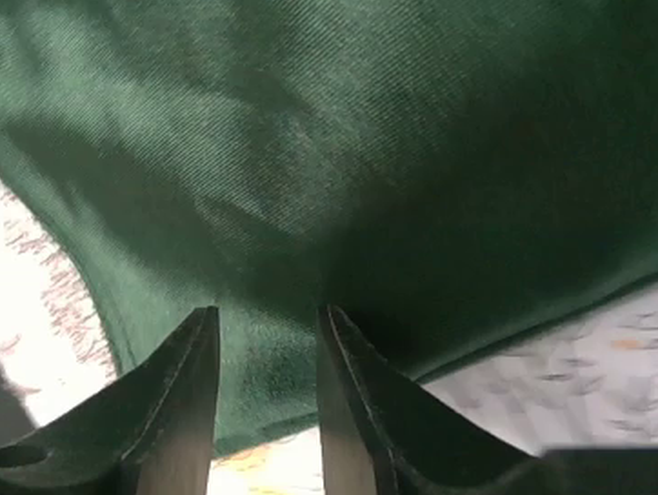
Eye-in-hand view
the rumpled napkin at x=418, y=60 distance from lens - 110 millimetres
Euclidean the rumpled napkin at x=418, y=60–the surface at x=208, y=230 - 65 millimetres
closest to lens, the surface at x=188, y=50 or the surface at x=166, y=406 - The surface at x=166, y=406
